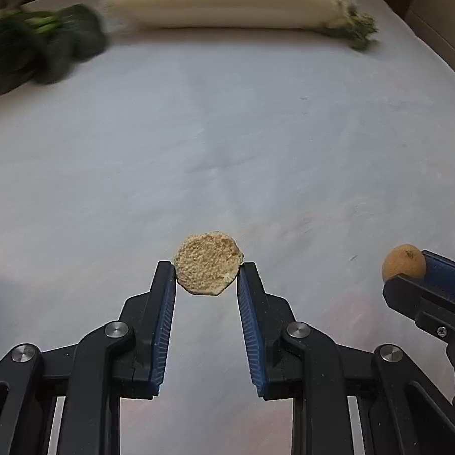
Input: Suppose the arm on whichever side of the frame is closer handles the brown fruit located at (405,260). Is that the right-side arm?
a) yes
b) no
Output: a
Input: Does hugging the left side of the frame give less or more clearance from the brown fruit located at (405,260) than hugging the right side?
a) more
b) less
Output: a
